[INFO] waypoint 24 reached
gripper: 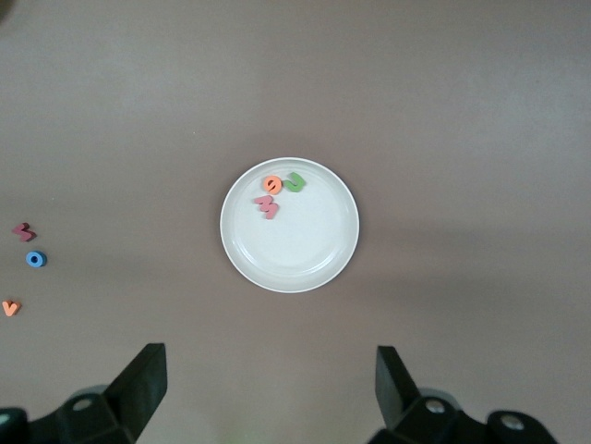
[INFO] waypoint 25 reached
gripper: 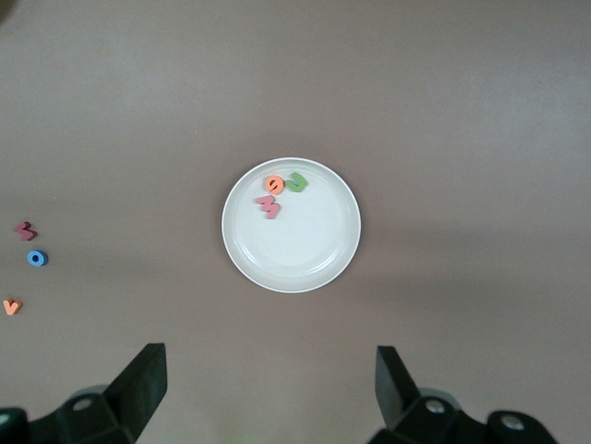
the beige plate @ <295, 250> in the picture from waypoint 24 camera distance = 0.541 metres
